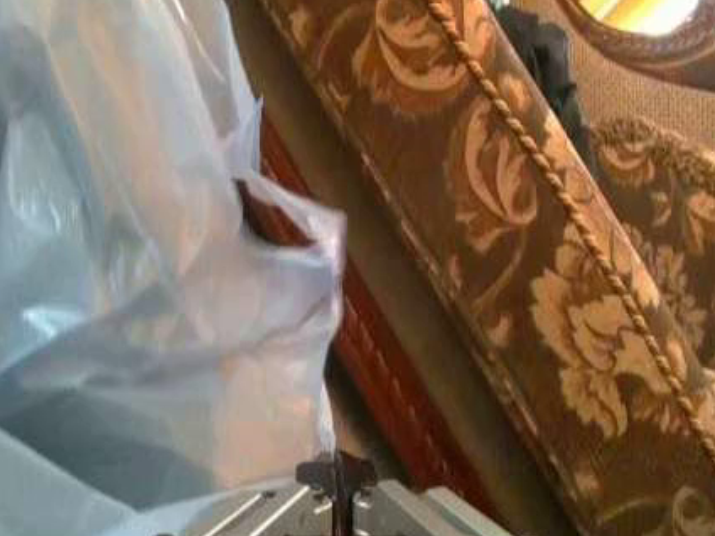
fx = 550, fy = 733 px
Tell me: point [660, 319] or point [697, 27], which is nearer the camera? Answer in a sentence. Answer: Pretty sure it's point [660, 319].
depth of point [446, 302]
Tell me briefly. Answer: Somewhere near 742 mm.
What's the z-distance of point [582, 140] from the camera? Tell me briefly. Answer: 1175 mm, roughly.
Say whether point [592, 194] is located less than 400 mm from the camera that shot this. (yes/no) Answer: No
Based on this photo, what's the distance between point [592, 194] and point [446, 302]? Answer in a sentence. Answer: The distance is about 211 mm.
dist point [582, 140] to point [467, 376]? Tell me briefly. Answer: Just about 557 mm.
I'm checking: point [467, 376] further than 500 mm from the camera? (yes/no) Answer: Yes
